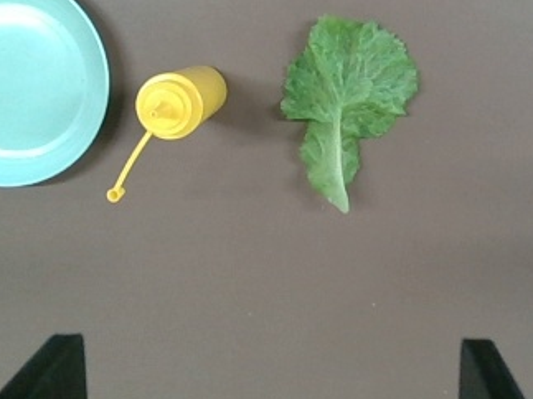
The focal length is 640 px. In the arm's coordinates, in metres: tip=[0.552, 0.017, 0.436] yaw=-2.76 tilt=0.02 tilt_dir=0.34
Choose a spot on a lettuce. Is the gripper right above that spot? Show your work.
Lettuce: pixel (349, 94)
Going straight down, the gripper lands at: (311, 133)
Error right in the picture ≈ 0.033 m
Error up in the picture ≈ 0.035 m
Picture right, in the arm's axes = (cos(yaw), sin(yaw)) = (cos(-2.76), sin(-2.76)) = (-0.928, -0.372)
Picture up, in the arm's axes = (-sin(yaw), cos(yaw)) = (0.372, -0.928)
Move = error right · picture right + error up · picture up = 0.033 · (-0.928, -0.372) + 0.035 · (0.372, -0.928) = (-0.018, -0.045) m
Target = tip + move = (0.552, 0.017) + (-0.018, -0.045) = (0.534, -0.028) m
Distance to move = √((-0.018)² + (-0.045)²) = 0.048 m
Lined up (within 0.02 m)? 0.048 ≥ 0.02, so no
